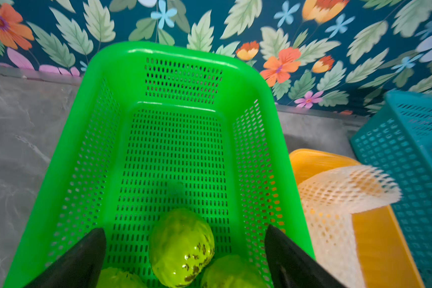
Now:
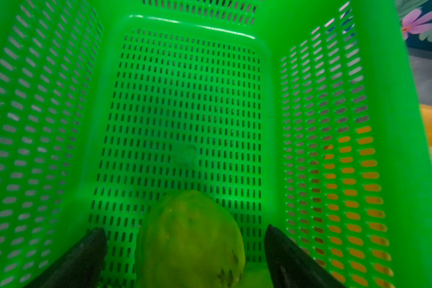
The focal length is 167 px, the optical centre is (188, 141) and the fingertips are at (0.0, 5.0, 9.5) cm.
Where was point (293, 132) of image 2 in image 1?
[242, 168]
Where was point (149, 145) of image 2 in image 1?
[152, 183]
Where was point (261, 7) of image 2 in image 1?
[216, 96]
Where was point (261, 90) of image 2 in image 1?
[222, 143]
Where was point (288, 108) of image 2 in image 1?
[239, 154]
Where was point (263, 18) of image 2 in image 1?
[219, 101]
